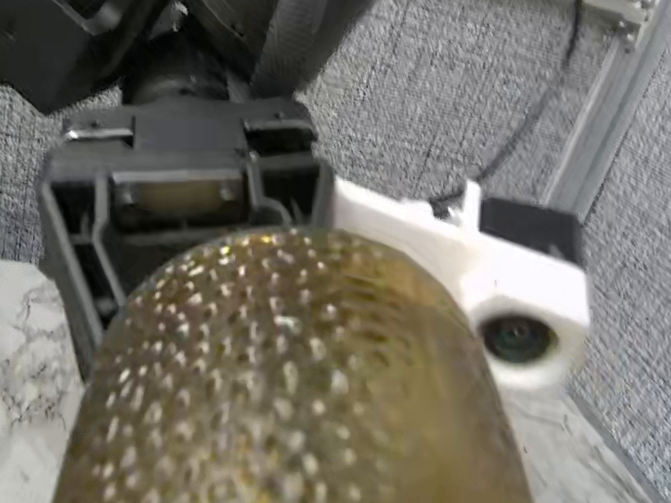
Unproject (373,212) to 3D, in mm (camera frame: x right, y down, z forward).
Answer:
(9, -10, 179)

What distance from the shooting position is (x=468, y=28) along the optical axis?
0.738m

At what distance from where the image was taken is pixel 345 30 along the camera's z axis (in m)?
0.223

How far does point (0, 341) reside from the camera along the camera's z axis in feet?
1.769

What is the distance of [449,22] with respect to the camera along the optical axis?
72.9 cm

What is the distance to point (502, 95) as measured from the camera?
78.9cm

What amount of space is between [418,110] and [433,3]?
0.375 ft

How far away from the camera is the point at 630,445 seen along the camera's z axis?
29.31 inches

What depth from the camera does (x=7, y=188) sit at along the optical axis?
672 mm

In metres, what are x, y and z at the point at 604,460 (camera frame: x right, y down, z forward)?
(0.262, 0.192, 0.683)

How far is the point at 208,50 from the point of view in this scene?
22.3 centimetres

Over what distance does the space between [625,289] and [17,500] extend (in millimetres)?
661

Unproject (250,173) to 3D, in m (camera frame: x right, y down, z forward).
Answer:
(-0.022, -0.019, 0.162)

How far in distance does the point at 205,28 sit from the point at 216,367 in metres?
0.171

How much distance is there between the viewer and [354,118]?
75.1cm
